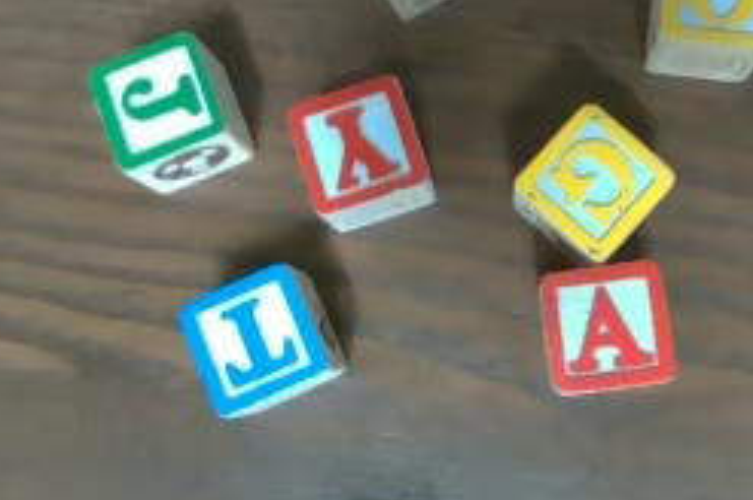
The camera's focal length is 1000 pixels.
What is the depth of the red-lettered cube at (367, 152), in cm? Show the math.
Actual size ≈ 3.0 cm
Opposite edges: (303, 174), (415, 136)
Apparent size = sqrt((415 - 303)^2 + (174 - 136)^2) = 118 px
Depth = focal length * actual size / apparent size = 1000 * 3.0 / 118 = 25.4 cm
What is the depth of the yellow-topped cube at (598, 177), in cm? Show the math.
Actual size ≈ 3.2 cm
Opposite edges: (549, 234), (633, 138)
Apparent size = sqrt((633 - 549)^2 + (234 - 138)^2) = 128 px
Depth = focal length * actual size / apparent size = 1000 * 3.2 / 128 = 25.0 cm
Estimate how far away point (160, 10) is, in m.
0.290
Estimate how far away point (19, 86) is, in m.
0.288
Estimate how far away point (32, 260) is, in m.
0.281
